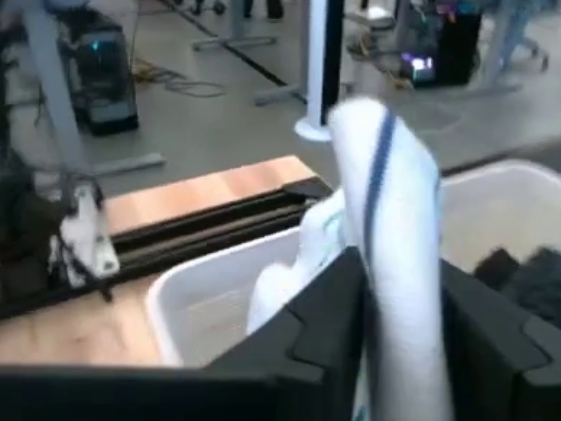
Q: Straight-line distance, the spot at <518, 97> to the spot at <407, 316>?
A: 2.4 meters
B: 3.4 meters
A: B
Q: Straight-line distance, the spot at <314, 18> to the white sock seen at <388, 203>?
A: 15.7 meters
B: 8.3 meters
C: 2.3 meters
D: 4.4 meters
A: C
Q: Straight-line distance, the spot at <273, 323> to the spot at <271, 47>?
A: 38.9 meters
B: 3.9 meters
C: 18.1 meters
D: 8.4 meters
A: B
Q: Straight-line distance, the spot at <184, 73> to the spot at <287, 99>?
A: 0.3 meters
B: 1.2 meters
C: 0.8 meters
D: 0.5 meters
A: C
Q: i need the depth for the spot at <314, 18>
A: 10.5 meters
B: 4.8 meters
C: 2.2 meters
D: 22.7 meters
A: C
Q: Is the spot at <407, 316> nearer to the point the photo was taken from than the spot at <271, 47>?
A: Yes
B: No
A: A
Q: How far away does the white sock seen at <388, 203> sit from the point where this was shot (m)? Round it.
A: 0.1 meters
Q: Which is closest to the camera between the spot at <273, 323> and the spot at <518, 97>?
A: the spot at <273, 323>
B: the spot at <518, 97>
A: A
